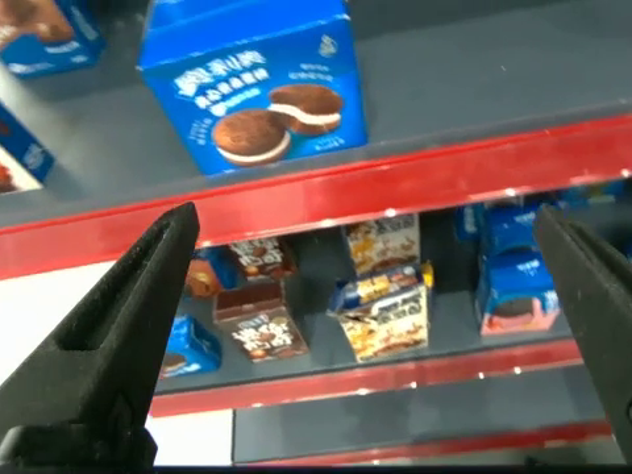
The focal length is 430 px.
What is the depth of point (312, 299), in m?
0.679
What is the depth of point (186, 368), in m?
0.628
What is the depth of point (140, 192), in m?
0.278
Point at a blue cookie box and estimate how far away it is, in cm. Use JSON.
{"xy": [228, 48], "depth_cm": 20.5}
